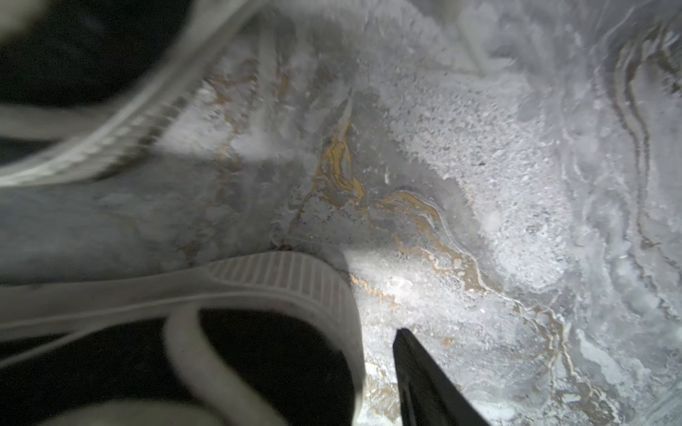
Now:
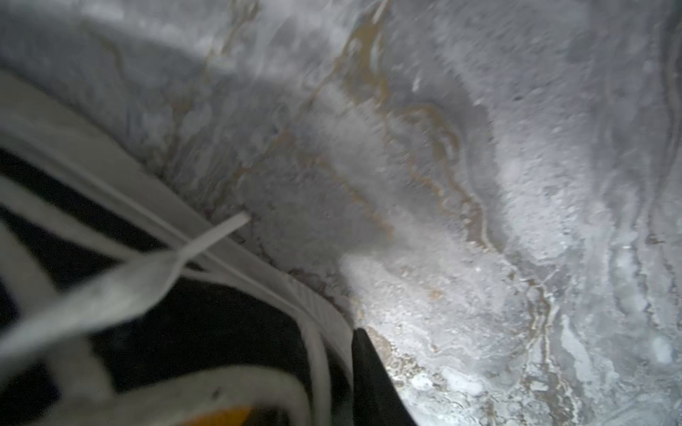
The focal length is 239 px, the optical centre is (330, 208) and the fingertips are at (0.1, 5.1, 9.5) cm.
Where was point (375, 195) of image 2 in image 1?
[372, 274]
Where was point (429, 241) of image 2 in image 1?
[431, 299]
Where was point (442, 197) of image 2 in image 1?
[433, 260]
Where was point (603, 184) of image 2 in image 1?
[583, 210]
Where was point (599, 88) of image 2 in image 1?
[556, 134]
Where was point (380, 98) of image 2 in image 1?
[358, 197]
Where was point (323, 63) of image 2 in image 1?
[302, 184]
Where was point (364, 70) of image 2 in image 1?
[339, 180]
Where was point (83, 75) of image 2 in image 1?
[109, 246]
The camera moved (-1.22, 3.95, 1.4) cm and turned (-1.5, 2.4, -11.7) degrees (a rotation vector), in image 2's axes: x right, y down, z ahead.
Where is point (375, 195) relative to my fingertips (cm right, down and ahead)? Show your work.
Same point in image 1: (372, 274)
Lens distortion: small
Corrected for the turn = (372, 274) rotated by (1.5, -2.4, 11.7) degrees = (348, 273)
Parallax in y = 273 - 195 = 78 px
Pixels from centre = 273 - 208 = 65 px
Depth = (focal length * move down - pixels from centre * move ahead) / parallax = (239 * 3.95 - 65 * 1.4) / 78 = (944.05 - 91) / 78 = 853.05 / 78 = 10.9 cm
Right of the camera = (x - centre x) * depth / focal length = (375 - 330) * 10.9 / 239 = 2.1 cm
Down from the camera = (y - centre y) * depth / focal length = (195 - 208) * 10.9 / 239 = -0.6 cm
Offset = (right, down, depth) - fingertips = (2.1, -0.6, 10.9) - (0.1, 5.1, 9.5) = (2.0, -5.7, 1.4) cm
Would closing now pinch that exact spot? no
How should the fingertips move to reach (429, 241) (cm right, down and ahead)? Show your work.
Same point in image 1: (431, 299)
Lens distortion: small
Corrected for the turn = (431, 299) rotated by (1.5, -2.4, 11.7) degrees = (399, 308)
Parallax in y = 308 - 241 = 67 px
Pixels from centre = 308 - 208 = 100 px
Depth = (focal length * move down - pixels from centre * move ahead) / parallax = (239 * 3.95 - 100 * 1.4) / 67 = (944.05 - 140) / 67 = 804.05 / 67 = 12.0 cm
Right of the camera = (x - centre x) * depth / focal length = (429 - 330) * 12.0 / 239 = 5.0 cm
Down from the camera = (y - centre y) * depth / focal length = (241 - 208) * 12.0 / 239 = 1.7 cm
Offset = (right, down, depth) - fingertips = (5.0, 1.7, 12.0) - (0.1, 5.1, 9.5) = (4.9, -3.4, 2.5) cm
Would closing now pinch that exact spot? no
